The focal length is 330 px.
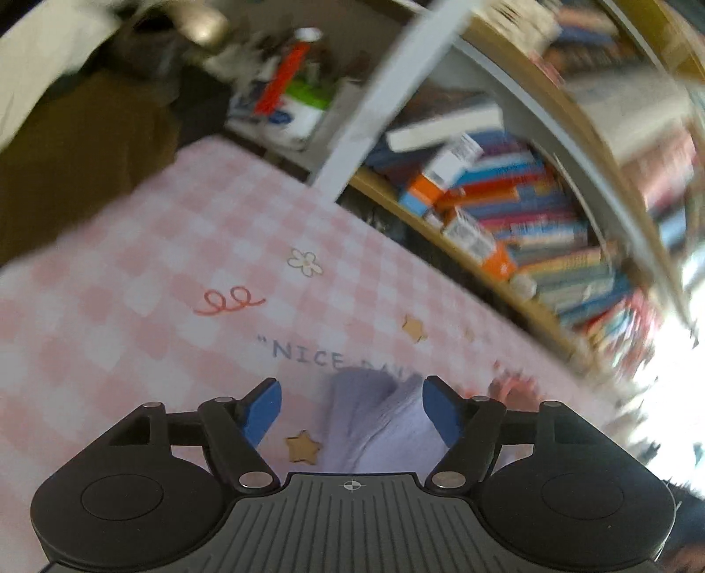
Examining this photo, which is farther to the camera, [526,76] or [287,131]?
[287,131]

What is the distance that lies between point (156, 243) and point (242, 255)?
80 millimetres

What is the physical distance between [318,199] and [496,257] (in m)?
0.30

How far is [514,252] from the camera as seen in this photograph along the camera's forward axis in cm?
55.4

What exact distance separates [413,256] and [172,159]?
1.138ft

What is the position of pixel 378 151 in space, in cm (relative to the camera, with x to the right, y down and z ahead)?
(3.8, -23.8, 47.7)

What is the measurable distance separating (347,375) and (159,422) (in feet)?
0.60

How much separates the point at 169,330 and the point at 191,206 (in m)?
0.15

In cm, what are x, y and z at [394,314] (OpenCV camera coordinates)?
(4.5, 1.2, 35.8)

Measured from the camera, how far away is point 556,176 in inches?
17.61

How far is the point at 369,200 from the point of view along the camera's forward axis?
1.791ft

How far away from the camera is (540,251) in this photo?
542mm

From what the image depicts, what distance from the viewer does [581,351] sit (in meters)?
0.58

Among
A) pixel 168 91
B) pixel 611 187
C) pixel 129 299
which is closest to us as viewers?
pixel 129 299

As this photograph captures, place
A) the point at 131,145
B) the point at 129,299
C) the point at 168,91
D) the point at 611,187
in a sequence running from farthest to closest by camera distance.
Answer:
1. the point at 611,187
2. the point at 168,91
3. the point at 131,145
4. the point at 129,299

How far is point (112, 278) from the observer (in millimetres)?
195

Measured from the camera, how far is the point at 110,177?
20.8 cm

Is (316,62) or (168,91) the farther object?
(316,62)

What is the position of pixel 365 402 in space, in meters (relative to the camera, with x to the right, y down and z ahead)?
(0.009, 0.074, 0.238)

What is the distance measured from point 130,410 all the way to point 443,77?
2.346 ft

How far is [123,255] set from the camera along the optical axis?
21.1 centimetres

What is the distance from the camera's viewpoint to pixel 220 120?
1.324 feet

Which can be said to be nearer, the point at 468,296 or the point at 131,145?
the point at 131,145
